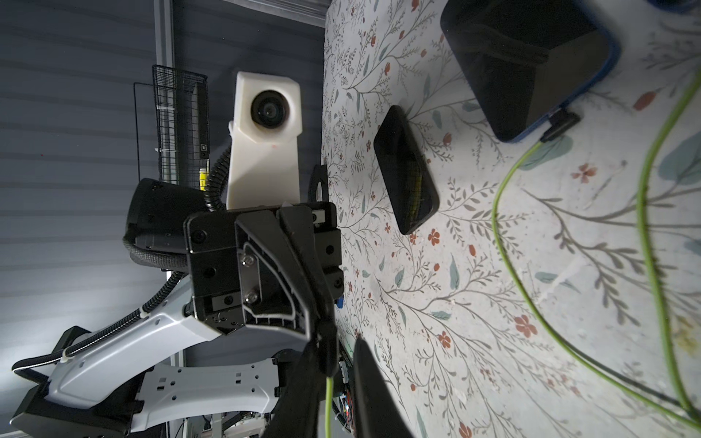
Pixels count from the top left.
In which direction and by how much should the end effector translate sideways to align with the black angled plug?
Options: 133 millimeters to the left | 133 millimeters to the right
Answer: 133 millimeters to the right
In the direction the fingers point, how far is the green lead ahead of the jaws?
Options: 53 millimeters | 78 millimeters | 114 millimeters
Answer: 114 millimeters
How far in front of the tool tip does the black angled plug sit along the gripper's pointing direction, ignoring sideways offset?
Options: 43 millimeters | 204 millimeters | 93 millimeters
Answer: 93 millimeters
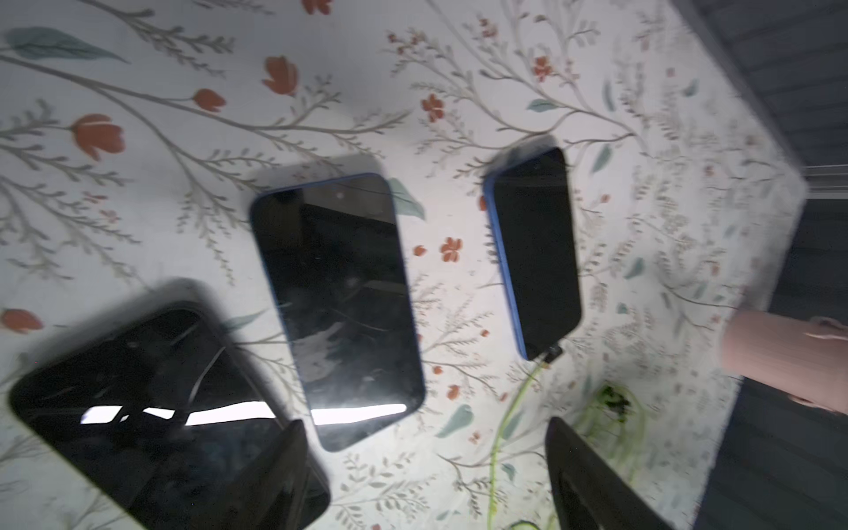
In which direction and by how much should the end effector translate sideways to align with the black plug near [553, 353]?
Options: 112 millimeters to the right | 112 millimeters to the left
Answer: 112 millimeters to the right
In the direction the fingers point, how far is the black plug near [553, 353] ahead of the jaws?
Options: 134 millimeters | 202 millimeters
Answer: 134 millimeters
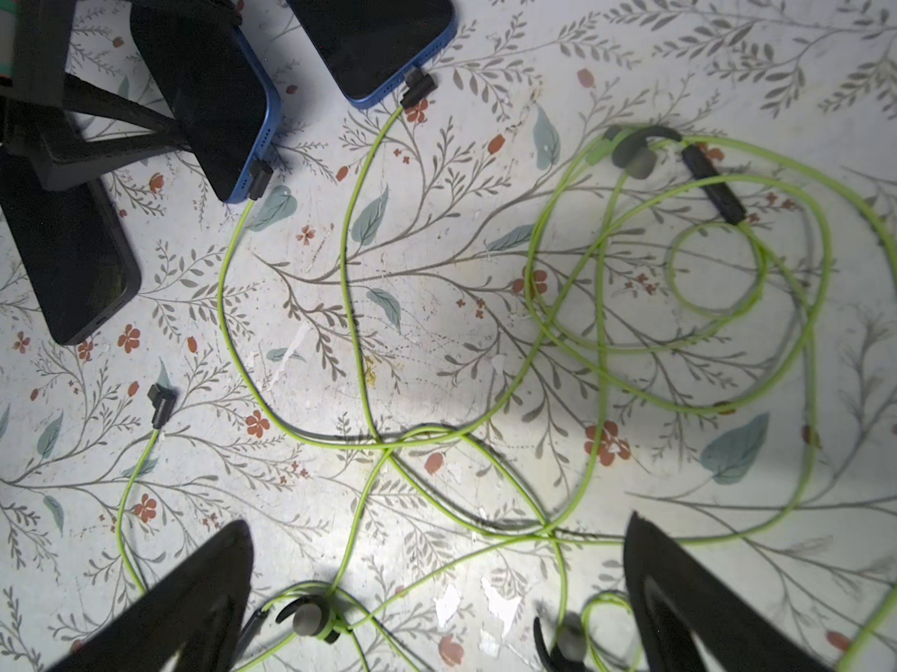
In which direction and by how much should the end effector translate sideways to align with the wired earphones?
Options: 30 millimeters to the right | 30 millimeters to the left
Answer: 30 millimeters to the left
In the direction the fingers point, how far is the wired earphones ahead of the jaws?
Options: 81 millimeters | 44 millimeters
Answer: 81 millimeters
